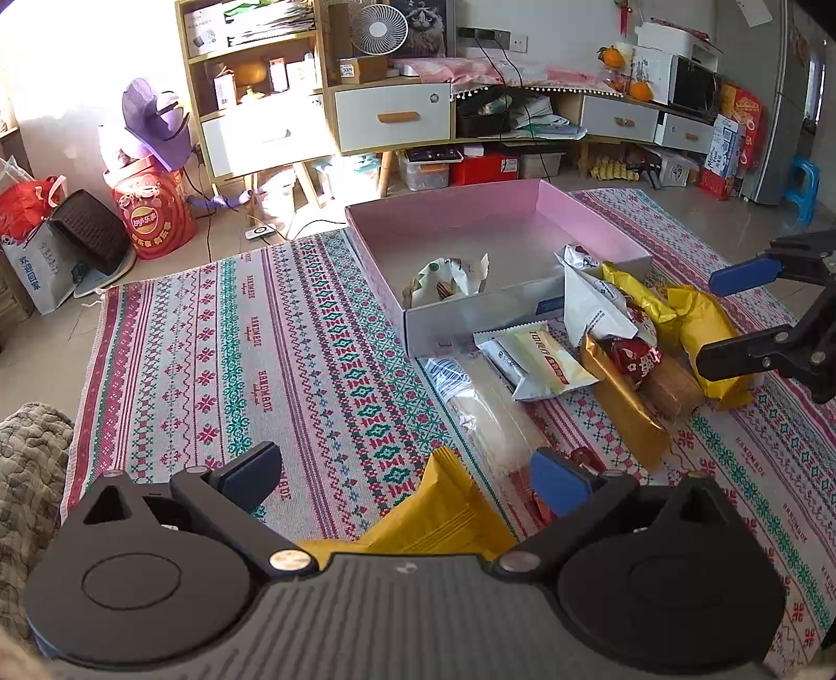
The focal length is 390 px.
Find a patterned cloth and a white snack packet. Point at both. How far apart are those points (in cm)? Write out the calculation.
Patterned cloth: at (234, 340), depth ≈ 30.8 cm
White snack packet: at (449, 280), depth ≈ 29.2 cm
Gap across the image ≈ 18.4 cm
Depth gap = 30.8 - 29.2 = 1.6 cm
Total distance = sqrt(gap across the image^2 + depth gap^2) = sqrt(18.4^2 + 1.6^2) = 18.5 cm
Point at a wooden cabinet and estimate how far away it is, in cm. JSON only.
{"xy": [392, 115], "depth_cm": 100.9}
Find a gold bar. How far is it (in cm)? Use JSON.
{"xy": [622, 407], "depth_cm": 21.7}
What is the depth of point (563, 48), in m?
1.154
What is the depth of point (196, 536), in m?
0.061
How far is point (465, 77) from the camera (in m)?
0.972
